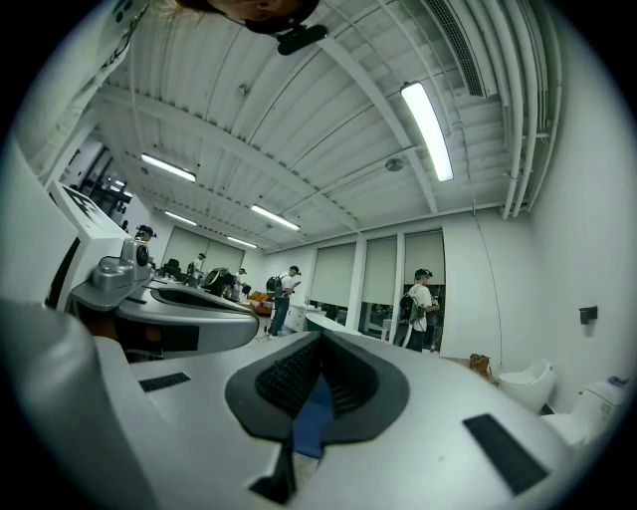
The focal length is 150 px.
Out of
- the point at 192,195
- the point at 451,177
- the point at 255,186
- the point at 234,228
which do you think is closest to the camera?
the point at 451,177

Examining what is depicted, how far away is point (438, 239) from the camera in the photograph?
2.440m

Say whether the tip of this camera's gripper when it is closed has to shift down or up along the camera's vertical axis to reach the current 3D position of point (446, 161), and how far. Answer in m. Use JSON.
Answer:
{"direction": "up", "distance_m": 1.112}

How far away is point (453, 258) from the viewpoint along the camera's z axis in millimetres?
2099

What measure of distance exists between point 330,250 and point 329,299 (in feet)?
4.573

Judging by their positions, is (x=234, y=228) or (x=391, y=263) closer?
(x=391, y=263)

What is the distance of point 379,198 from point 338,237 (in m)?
1.762

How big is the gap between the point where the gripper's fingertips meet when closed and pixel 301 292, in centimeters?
451.2

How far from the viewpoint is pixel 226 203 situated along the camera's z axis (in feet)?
11.161

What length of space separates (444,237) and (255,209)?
3.781 m

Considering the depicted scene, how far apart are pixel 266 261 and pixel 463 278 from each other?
640.6 cm

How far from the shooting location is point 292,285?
3427 mm

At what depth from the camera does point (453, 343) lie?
1692mm

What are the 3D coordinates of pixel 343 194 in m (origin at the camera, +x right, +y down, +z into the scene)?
(0.391, -1.162, 2.711)

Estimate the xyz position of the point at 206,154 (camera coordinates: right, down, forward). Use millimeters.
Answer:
(-2082, -1814, 1992)

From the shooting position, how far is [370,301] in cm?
311.7

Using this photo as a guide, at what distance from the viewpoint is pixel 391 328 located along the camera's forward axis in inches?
98.58

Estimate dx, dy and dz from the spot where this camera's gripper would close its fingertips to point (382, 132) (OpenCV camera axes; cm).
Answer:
(71.3, -151.9, 132.2)

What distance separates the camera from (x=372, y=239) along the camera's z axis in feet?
11.455

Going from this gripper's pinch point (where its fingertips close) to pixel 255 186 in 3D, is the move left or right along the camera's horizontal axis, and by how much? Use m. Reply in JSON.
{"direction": "left", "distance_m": 1.400}

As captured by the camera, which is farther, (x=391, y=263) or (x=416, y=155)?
(x=391, y=263)

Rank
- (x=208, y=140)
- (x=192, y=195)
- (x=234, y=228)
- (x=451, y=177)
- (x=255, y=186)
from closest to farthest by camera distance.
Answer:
(x=451, y=177)
(x=208, y=140)
(x=255, y=186)
(x=192, y=195)
(x=234, y=228)

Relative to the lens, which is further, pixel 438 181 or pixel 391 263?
pixel 391 263

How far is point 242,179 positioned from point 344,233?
2.646 metres

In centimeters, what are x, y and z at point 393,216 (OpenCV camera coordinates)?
(149.3, -84.3, 297.7)

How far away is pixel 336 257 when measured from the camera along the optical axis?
4.134 meters

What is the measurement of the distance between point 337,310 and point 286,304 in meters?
1.290
